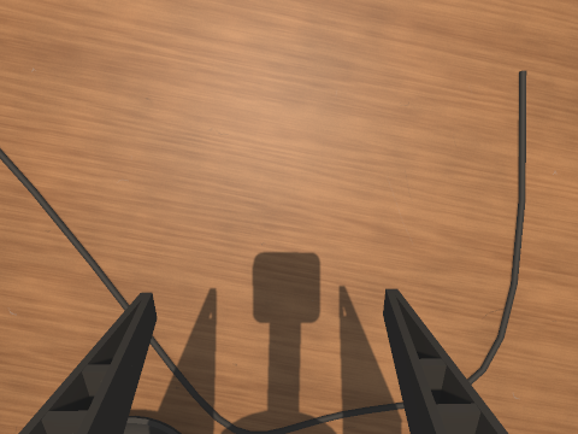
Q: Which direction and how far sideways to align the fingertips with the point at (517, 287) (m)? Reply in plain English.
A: It's 0.14 m right.
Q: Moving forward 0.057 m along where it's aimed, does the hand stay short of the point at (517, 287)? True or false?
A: True.
